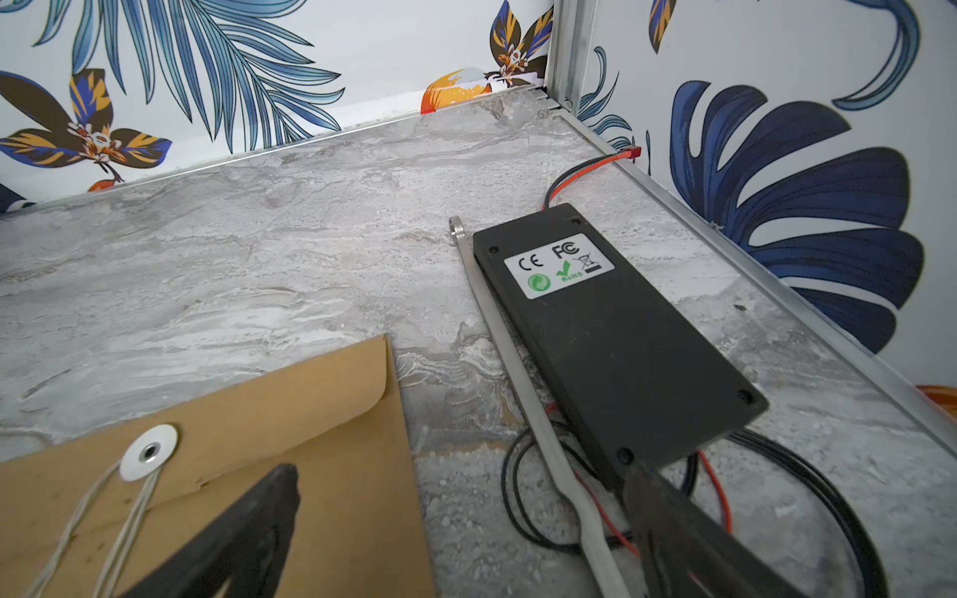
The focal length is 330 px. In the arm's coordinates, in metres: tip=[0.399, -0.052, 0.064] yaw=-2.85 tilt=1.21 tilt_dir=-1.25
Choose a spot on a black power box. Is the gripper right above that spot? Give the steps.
Black power box: at (649, 393)
Spot straight below the gripper: (476, 525)
Offset right in the image ≈ 0.075 m
Offset up in the image ≈ 0.040 m
Image right, in the arm's axes = (cos(yaw), sin(yaw)) = (cos(-2.85), sin(-2.85)) = (-0.958, -0.287)
Image up, in the arm's axes = (-sin(yaw), cos(yaw)) = (0.287, -0.958)
Move = offset right * image right + offset up * image up = 0.075 * (-0.958, -0.287) + 0.040 * (0.287, -0.958) = (-0.060, -0.060) m
Target = tip + move = (0.399, -0.052) + (-0.060, -0.060) = (0.339, -0.112) m
Length of the move = sqrt((-0.060)^2 + (-0.060)^2) = 0.085 m
Lined up (within 0.02 m)? 0.085 >= 0.02, so no
